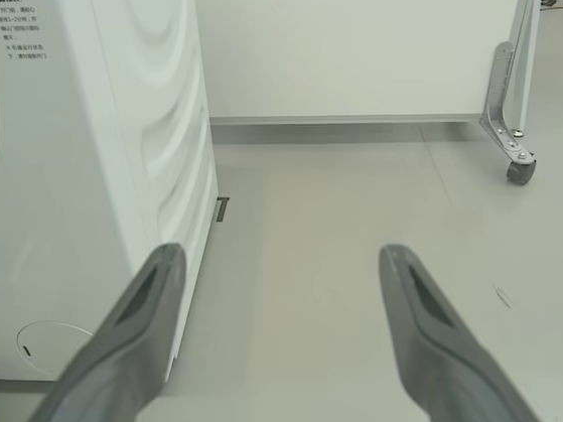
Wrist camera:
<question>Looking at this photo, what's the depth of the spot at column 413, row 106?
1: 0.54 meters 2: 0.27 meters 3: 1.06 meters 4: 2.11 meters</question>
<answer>3</answer>
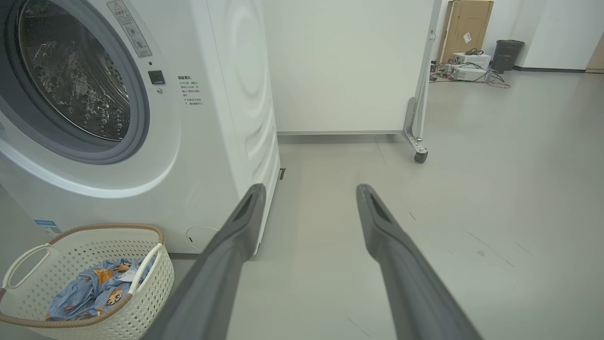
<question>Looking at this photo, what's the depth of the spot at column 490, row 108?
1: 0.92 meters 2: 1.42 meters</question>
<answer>2</answer>
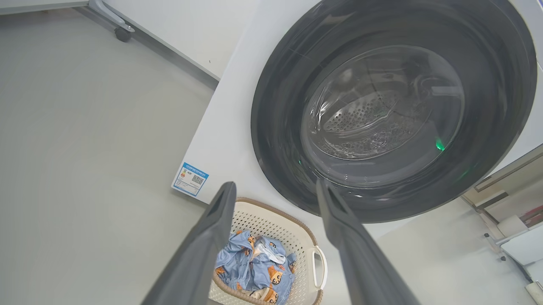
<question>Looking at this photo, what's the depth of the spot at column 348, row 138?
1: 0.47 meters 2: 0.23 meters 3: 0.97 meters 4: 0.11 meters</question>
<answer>1</answer>
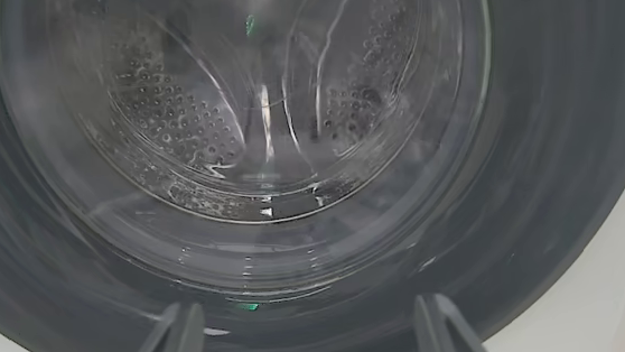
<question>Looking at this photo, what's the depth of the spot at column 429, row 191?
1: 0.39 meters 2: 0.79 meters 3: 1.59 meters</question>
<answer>1</answer>
